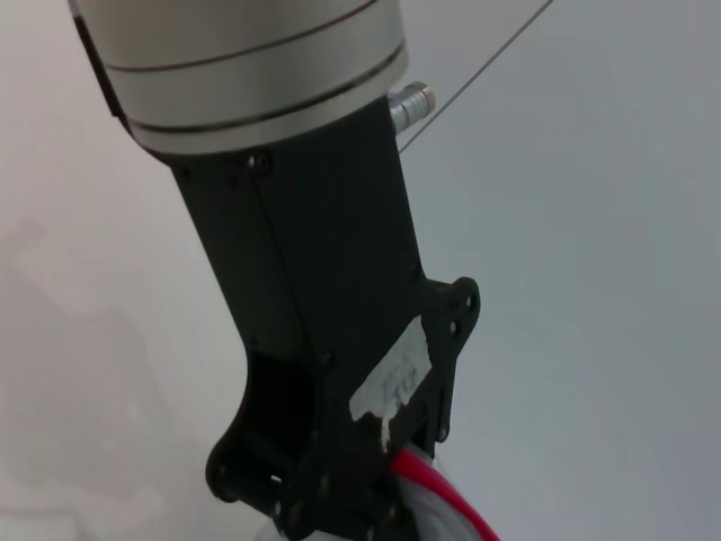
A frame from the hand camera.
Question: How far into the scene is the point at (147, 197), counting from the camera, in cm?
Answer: 24.6 cm

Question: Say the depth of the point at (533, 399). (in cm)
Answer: 42.8 cm

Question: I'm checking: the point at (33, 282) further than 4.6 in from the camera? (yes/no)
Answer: yes

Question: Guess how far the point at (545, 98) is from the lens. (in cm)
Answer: 37.6 cm

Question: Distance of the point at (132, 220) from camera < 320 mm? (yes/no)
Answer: yes

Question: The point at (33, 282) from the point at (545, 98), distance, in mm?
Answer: 277 mm

